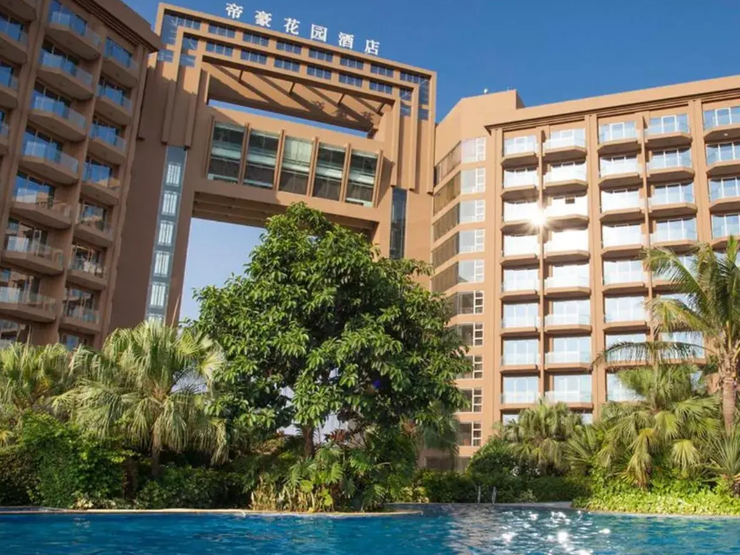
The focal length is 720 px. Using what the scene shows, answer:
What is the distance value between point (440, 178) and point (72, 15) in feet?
95.4

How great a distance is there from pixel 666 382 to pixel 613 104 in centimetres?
3398

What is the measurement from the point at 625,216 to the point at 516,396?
1473 cm

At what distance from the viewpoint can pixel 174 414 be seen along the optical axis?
62.2 feet

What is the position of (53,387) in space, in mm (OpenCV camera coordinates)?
(-9501, 3324, 21700)

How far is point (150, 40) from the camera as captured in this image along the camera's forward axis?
48.1 m

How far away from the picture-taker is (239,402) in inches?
752

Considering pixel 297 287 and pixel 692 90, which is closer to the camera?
pixel 297 287

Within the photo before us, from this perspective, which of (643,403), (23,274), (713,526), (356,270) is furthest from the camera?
(23,274)

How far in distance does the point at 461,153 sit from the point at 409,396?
38788 millimetres

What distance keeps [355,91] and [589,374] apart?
27050 mm

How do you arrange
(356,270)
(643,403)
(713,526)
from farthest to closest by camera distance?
1. (643,403)
2. (356,270)
3. (713,526)

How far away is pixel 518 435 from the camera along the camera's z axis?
35846mm

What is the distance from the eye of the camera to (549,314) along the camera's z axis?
5068 centimetres

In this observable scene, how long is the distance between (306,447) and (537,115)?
41024 millimetres

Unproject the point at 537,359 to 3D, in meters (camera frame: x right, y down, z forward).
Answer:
(11.57, 5.69, 49.39)

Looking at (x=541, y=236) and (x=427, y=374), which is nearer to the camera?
(x=427, y=374)

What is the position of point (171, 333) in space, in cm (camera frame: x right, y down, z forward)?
(-555, 157, 2025)

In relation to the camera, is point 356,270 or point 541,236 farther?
point 541,236

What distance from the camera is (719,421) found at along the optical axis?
72.3 ft

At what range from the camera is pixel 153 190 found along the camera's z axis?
160 ft

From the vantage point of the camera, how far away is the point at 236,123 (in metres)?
52.0

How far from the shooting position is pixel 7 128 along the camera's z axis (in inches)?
1554
